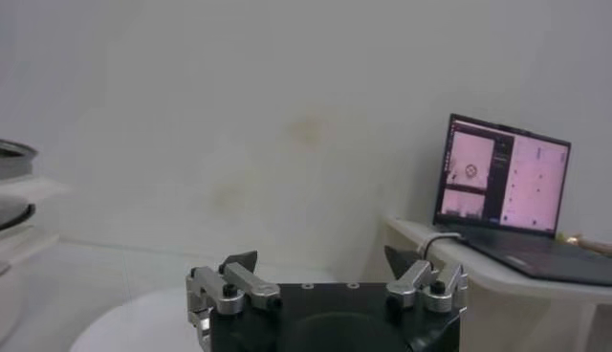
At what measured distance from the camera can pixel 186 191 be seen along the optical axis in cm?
68.6

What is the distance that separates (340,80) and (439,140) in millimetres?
287

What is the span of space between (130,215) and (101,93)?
0.262m

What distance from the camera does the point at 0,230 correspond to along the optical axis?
1.023 feet

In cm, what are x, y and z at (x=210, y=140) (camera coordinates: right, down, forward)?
(-21.1, -9.0, 68.2)

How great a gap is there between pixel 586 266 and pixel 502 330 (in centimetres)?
40.7

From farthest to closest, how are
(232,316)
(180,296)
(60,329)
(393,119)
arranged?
1. (393,119)
2. (180,296)
3. (60,329)
4. (232,316)

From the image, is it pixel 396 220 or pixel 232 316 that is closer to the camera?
pixel 232 316

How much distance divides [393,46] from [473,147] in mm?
296

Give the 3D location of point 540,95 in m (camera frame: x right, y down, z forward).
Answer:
(0.603, -0.225, 0.810)

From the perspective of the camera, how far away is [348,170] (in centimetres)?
74.4

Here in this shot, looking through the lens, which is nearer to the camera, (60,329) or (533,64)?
(60,329)

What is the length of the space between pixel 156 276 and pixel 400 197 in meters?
0.562

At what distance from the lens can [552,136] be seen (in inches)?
32.63

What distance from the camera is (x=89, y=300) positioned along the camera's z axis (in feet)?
1.540

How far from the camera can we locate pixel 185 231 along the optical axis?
69.5 cm

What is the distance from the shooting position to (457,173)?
70.3cm

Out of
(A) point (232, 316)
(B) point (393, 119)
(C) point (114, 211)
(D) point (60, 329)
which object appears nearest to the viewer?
(A) point (232, 316)

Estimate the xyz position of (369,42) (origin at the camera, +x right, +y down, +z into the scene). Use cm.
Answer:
(13.9, -31.6, 71.3)

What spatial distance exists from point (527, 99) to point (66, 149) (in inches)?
42.89

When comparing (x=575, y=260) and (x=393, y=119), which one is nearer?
(x=575, y=260)

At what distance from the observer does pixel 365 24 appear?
70.6cm

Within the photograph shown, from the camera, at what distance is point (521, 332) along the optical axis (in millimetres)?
868
